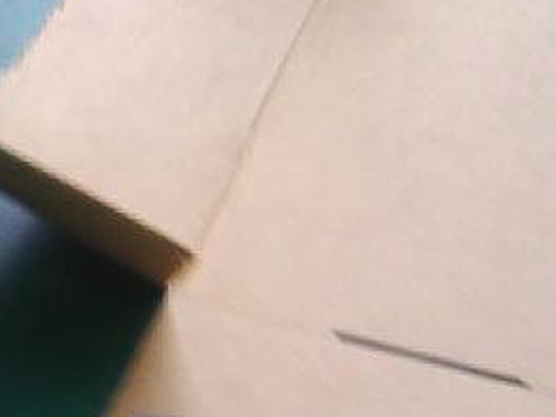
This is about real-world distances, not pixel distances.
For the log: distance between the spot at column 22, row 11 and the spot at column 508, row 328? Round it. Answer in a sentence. A straight line from the spot at column 22, row 11 to the spot at column 508, row 328 would be 11 in long.
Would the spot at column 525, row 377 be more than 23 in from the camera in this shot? nope
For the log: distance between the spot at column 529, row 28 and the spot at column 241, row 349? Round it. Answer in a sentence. The direct distance between the spot at column 529, row 28 and the spot at column 241, row 349 works out to 8 in.
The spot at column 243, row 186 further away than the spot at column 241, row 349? yep
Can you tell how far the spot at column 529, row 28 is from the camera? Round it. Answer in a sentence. The spot at column 529, row 28 sits 18 in from the camera.
